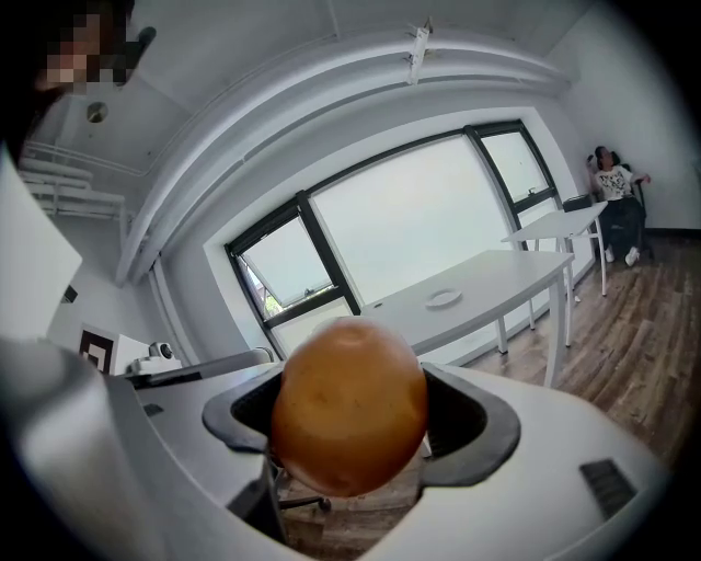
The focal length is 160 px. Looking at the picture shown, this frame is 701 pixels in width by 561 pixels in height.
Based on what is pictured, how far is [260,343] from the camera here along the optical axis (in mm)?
1337

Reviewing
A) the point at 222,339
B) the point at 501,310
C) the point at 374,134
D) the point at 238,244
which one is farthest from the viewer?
the point at 238,244

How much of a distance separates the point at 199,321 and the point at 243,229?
99.9 cm

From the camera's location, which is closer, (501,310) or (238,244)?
(501,310)

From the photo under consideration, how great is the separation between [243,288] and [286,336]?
62.7 cm

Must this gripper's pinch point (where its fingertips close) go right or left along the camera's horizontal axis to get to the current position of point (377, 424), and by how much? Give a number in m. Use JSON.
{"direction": "right", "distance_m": 0.018}

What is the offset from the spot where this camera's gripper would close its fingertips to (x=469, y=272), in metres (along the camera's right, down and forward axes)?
(0.592, -0.092, 0.621)

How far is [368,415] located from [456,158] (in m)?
1.85

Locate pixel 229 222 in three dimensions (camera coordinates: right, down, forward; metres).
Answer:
(-0.978, -0.455, 1.103)

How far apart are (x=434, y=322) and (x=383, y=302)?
1.463 ft

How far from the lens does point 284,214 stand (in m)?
1.31

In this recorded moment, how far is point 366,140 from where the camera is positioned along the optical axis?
93.2 centimetres

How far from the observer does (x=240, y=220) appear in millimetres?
1167

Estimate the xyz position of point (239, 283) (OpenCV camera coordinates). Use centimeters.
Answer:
(-108.3, 3.1, 140.8)

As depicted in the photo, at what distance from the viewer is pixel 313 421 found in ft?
0.20

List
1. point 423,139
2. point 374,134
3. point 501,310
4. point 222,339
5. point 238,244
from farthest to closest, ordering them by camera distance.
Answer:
point 238,244
point 222,339
point 423,139
point 374,134
point 501,310

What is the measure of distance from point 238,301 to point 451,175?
7.246 feet

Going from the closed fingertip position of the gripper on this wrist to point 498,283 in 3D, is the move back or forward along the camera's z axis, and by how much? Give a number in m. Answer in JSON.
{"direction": "forward", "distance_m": 0.375}

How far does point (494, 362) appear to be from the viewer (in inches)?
35.35

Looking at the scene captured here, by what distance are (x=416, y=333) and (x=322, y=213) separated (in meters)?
1.23

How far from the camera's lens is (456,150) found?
114.2 centimetres

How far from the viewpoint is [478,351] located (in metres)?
1.03

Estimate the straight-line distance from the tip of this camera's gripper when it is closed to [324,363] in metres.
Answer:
0.04

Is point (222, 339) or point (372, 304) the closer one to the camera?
point (372, 304)

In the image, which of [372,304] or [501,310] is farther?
[372,304]

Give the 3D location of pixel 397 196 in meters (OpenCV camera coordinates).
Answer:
(0.373, -0.696, 1.271)

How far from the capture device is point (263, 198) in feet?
3.51
